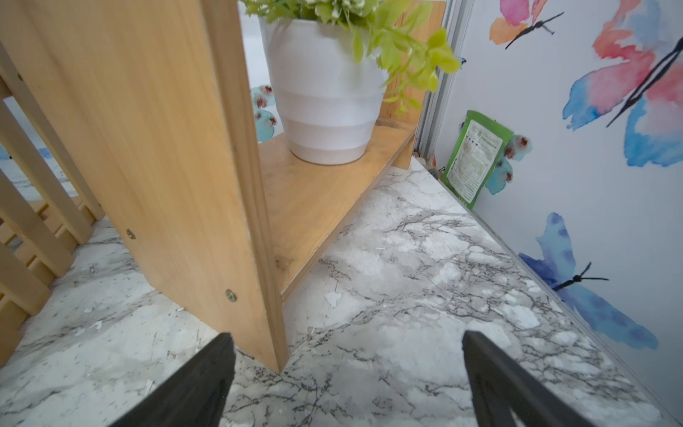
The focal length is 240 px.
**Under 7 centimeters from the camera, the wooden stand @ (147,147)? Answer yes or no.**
No

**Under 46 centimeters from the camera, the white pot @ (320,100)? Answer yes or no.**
Yes

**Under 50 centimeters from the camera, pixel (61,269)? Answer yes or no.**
Yes

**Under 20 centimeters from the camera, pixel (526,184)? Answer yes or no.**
No

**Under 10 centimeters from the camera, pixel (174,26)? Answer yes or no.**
Yes

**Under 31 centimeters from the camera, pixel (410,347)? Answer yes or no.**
Yes

